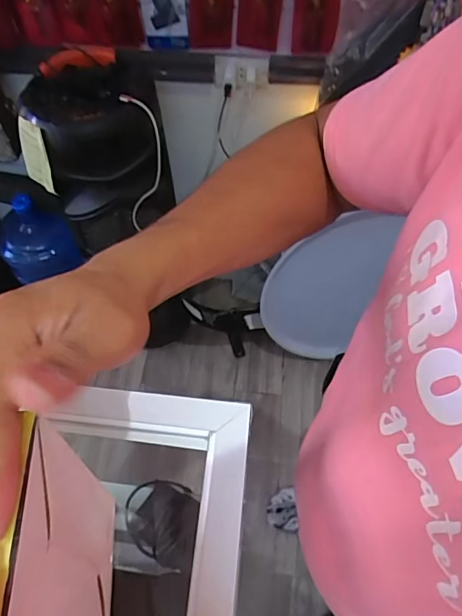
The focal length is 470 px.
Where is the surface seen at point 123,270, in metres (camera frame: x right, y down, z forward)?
(-0.062, -0.022, 0.269)

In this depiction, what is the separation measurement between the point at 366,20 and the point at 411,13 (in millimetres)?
81

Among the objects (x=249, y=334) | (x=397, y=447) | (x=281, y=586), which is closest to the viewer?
(x=397, y=447)

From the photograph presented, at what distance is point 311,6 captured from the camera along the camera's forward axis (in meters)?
0.94

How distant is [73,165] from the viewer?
87.2 cm

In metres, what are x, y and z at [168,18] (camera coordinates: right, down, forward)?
(-0.122, -0.561, 0.900)

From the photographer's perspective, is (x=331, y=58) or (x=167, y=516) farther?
(x=331, y=58)

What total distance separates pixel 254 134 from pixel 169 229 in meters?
0.95

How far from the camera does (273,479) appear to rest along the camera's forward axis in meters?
1.39

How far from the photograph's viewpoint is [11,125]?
1.01 m

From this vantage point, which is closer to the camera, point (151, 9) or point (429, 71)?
point (429, 71)

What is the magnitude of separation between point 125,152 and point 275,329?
2.442 feet

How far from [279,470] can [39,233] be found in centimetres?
97.6

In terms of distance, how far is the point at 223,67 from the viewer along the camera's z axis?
1032 millimetres

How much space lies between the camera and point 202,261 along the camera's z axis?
0.32m

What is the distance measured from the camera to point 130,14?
2.889 ft

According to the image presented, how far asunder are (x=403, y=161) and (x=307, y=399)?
1.26 meters

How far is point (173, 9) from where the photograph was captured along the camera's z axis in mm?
886

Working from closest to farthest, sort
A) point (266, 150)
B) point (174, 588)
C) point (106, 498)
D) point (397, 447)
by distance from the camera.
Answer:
point (397, 447) → point (106, 498) → point (266, 150) → point (174, 588)

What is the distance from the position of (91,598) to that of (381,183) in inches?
13.25

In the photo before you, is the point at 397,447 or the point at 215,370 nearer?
the point at 397,447

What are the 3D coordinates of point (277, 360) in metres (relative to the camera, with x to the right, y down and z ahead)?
(0.154, 0.176, 1.595)

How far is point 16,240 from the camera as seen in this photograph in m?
1.28
